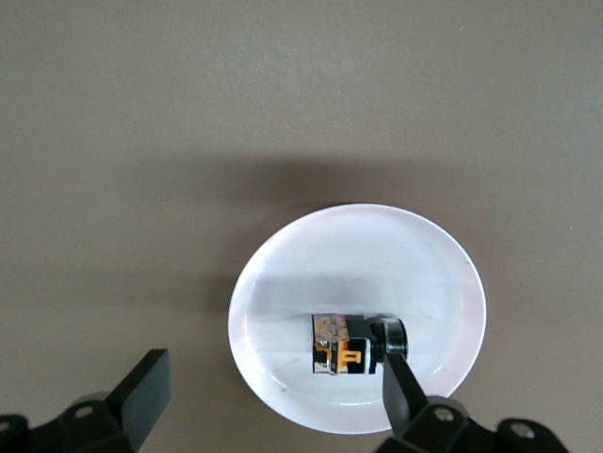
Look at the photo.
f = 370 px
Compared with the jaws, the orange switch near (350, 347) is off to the right.
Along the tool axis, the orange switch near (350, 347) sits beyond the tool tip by 7.9 cm.
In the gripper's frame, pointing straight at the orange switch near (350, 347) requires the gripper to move down.
